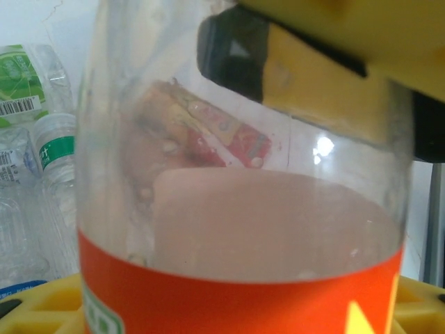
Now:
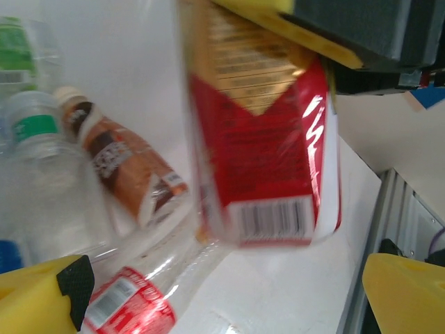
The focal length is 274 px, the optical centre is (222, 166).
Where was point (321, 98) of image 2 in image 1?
moved
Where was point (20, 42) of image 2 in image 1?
[26, 68]
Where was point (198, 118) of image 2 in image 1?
moved
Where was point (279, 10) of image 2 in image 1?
moved
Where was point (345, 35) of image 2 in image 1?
moved
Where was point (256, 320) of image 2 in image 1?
out of view
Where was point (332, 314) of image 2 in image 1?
hidden
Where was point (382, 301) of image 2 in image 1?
on the gripper
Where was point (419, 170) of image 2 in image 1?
out of view
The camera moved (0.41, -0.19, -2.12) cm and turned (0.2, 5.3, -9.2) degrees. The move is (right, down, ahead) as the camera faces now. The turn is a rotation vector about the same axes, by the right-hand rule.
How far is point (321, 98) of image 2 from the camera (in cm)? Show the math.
Same point in image 1: it moved, so can't triangulate
Depth by eye ~ 10.2 cm
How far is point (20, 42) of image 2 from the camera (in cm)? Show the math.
Same point in image 1: (26, 68)
Lens distortion: small
Corrected for the turn = (26, 68) rotated by (-0.2, -5.3, 9.2) degrees = (5, 28)
Disparity in x = 5 - 20 = -15 px
Pixels from centre = 5 - 222 = -217 px
Depth = (focal length * move right - pixels from centre * move ahead) / disparity = (274 * 0.41 - (-217) * (-2.12)) / (-15) = (112.34 - 460.04) / (-15) = -347.7 / (-15) = 23.2 cm
